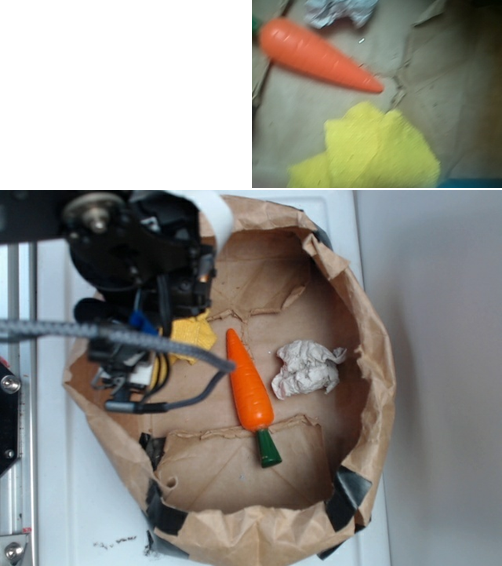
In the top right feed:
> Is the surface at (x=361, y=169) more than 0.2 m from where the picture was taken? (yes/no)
No
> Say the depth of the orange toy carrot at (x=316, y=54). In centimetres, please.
~16 cm
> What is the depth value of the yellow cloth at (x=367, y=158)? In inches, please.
~5 in
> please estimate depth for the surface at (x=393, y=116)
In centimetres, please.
~15 cm
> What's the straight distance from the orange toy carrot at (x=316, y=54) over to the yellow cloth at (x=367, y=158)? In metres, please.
~0.08 m
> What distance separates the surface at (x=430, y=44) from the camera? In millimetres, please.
~192 mm
